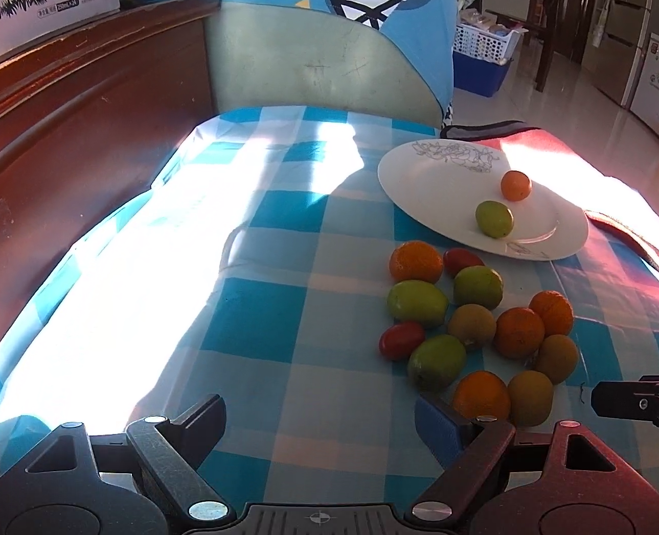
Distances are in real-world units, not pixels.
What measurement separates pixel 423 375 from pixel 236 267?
0.15 meters

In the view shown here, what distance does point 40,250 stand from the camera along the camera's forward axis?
0.22 metres

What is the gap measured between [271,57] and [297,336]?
0.39 meters

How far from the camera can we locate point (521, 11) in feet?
10.48

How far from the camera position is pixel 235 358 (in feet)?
0.68

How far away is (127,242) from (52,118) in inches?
4.88

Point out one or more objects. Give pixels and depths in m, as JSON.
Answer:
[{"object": "pale green cushion", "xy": [320, 73], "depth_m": 0.449}, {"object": "dark wooden headboard", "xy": [54, 160], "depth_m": 0.217}]

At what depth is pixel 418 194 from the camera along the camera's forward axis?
0.32 metres

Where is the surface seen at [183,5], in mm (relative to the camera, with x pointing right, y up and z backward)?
(-148, 281, -310)

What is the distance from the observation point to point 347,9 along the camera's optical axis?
38.1cm

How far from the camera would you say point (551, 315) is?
20.4cm

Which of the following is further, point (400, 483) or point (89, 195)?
point (89, 195)

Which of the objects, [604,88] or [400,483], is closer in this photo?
[400,483]

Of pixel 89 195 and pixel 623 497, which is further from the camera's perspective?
pixel 89 195

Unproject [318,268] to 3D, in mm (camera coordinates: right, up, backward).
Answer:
(-8, -1, -261)

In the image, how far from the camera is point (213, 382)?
0.645 ft

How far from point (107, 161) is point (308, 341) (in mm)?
237

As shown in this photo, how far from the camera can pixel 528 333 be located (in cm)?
19.7
